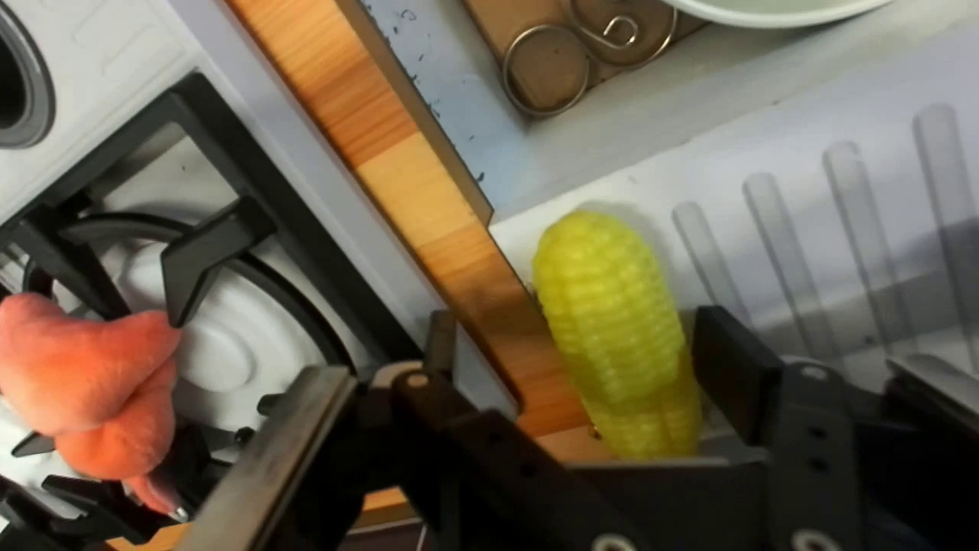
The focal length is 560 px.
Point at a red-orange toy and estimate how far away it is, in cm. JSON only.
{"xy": [88, 375], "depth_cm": 15.2}
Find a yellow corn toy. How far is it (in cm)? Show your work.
Position in the image: (616, 321)
Edge pixels: (564, 361), (679, 313)
Span in the image = √((679 − 564)² + (361 − 313)²) = 125 px
True span ≈ 3.4 cm
Distance = focal length × true span / span in the image = 560 × 3.4 / 125 = 15.2 cm
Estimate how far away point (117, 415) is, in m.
0.16
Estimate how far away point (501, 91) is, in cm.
22.0
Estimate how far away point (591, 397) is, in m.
0.16
